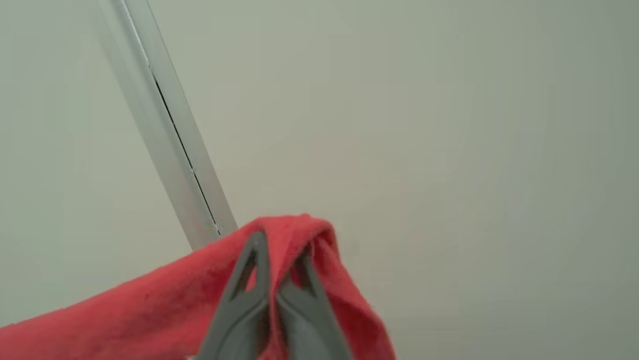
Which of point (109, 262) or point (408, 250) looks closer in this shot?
point (408, 250)

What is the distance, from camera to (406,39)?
377mm

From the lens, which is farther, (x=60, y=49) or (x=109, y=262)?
(x=109, y=262)

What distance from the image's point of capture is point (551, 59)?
1.169ft

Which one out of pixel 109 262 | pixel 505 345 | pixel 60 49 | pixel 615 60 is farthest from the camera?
pixel 109 262

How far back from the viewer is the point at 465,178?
0.39m

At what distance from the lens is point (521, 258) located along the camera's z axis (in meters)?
0.39

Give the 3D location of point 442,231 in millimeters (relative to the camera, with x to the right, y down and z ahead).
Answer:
(123, 53, 404)

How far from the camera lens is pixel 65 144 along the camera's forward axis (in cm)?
49.3

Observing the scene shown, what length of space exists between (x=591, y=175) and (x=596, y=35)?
115mm

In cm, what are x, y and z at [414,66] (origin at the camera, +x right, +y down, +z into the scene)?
(8.7, -10.5, 38.0)

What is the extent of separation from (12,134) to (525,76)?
651 mm

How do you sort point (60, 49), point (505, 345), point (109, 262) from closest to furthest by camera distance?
point (505, 345) < point (60, 49) < point (109, 262)

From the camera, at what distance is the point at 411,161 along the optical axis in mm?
397

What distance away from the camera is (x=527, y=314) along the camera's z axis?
0.40 m

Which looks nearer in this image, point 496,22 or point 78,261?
point 496,22

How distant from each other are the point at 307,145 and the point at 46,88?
0.38 metres

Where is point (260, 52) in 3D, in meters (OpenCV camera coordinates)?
(-0.062, -0.133, 0.408)

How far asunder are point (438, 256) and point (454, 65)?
186mm

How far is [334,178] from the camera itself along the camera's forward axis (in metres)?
0.42

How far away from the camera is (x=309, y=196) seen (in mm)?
428

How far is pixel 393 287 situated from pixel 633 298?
0.21 metres

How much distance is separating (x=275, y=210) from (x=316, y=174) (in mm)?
65
